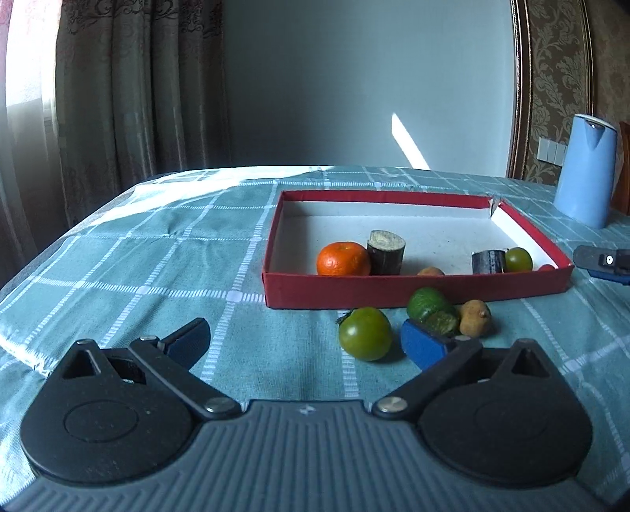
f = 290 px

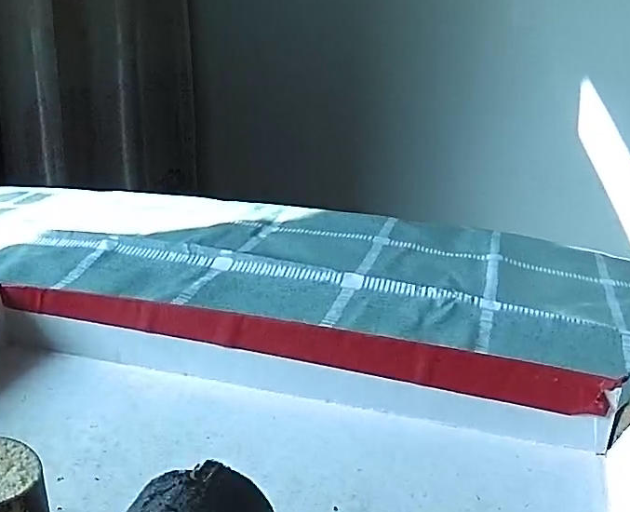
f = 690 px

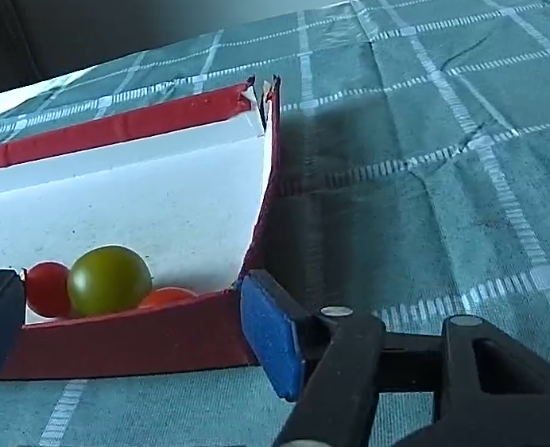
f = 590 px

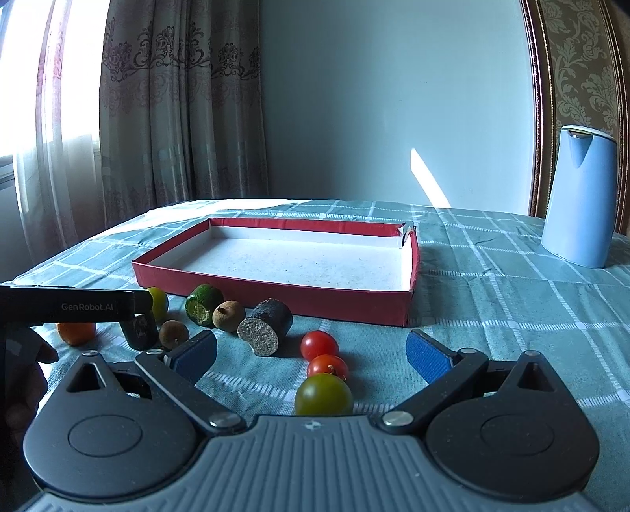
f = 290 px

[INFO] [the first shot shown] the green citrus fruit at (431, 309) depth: 18.6 centimeters.
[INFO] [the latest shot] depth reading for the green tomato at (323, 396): 14.5 centimeters.
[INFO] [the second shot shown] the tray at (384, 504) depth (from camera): 24.6 centimeters.
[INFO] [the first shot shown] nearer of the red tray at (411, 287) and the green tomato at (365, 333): The green tomato.
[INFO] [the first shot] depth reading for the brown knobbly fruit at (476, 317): 17.9 centimeters.
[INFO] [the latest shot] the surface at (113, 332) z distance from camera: 23.7 centimeters.
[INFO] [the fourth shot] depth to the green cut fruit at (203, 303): 25.3 centimeters.
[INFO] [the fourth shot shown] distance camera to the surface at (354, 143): 117.4 centimeters.
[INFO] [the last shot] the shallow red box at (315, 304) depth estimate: 25.5 centimeters.
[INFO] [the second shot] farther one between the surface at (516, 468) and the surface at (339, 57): The surface at (339, 57).
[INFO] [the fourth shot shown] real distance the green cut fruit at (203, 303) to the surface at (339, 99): 116.4 centimeters.
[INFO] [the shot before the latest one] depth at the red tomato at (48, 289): 24.2 centimeters.
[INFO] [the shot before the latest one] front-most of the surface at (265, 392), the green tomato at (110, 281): The surface at (265, 392).
